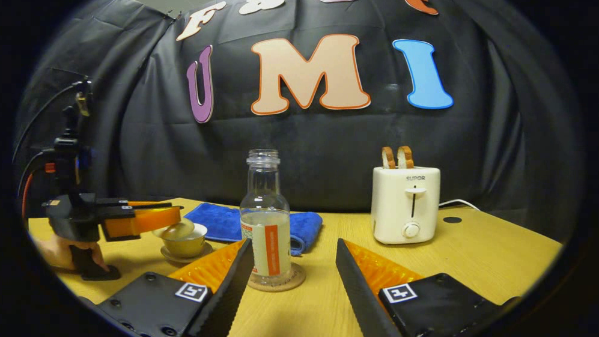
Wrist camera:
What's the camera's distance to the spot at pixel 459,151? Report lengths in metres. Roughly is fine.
0.47m.

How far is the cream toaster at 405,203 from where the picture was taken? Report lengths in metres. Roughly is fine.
0.32m.

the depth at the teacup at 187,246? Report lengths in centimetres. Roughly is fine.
26cm.

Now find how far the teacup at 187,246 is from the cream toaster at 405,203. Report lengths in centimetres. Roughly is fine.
41cm.

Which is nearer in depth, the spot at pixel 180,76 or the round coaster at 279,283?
The round coaster at 279,283.

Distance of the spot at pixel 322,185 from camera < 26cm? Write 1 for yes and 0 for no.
0

